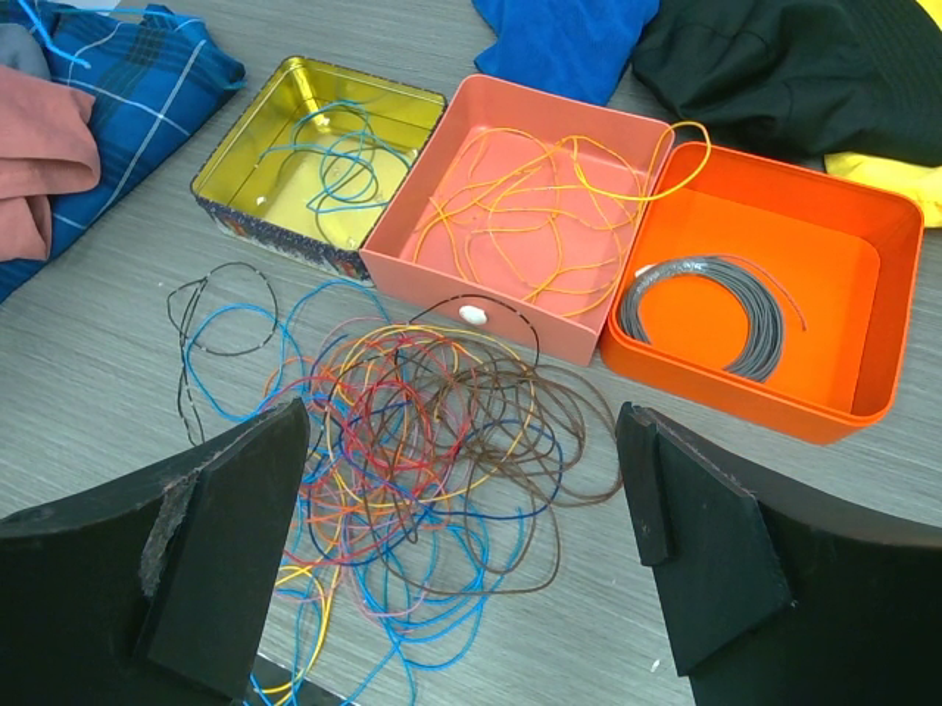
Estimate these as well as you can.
Operator: Taking max over x of the image's centre point and the orange box at (869, 308), which would be picked, the centre or the object?
Robot: the object
Operator: If the wrist turned the camera away from the orange box at (869, 308), would it be turning left or right?
Robot: left
